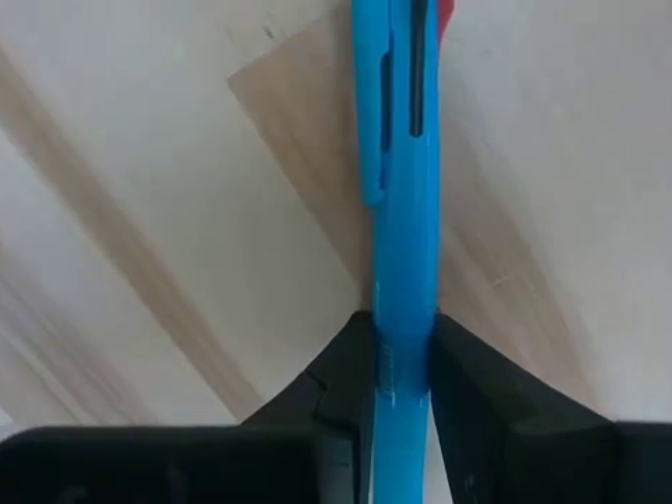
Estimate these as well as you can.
Say the depth of the spot at pixel 163,338. In inches, please. Digits only.
=> 3.9
Say the depth of the spot at pixel 494,408. In inches, please. Digits only.
=> 2.4
Say the depth of the spot at pixel 16,23. In inches, please. Digits only.
=> 3.2
Say the depth of the spot at pixel 265,324. In inches, please. Digits only.
=> 4.0
Say the depth of the spot at pixel 521,52. In inches, please. Digits only.
=> 3.4
Say the depth of the spot at pixel 601,406. In inches, please. Digits only.
=> 4.4
